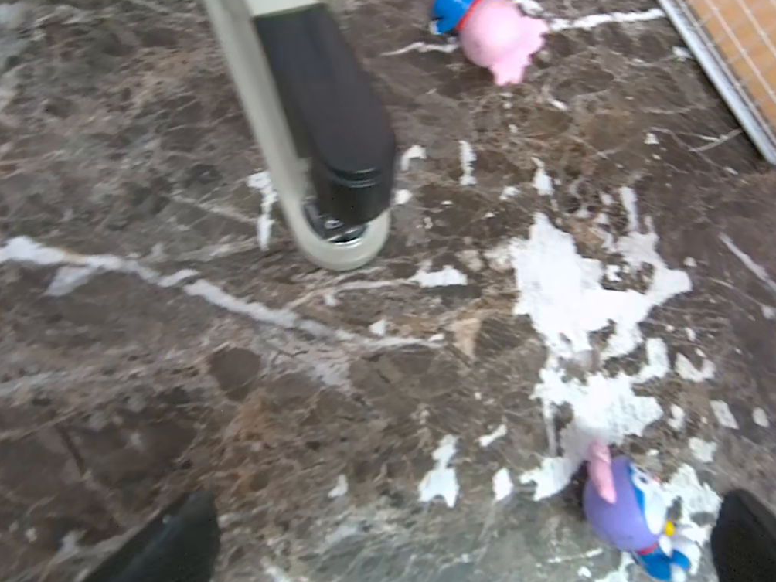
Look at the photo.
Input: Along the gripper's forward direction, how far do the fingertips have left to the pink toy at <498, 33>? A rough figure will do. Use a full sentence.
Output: Counting only the direction the gripper points, the pink toy at <498, 33> is ahead of the jaw tips by 18cm.
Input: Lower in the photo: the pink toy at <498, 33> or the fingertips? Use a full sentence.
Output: The fingertips are lower in the photo.
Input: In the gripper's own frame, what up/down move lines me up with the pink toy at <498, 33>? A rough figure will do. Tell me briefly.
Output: The gripper should go 5cm up.
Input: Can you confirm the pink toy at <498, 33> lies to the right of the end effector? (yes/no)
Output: yes
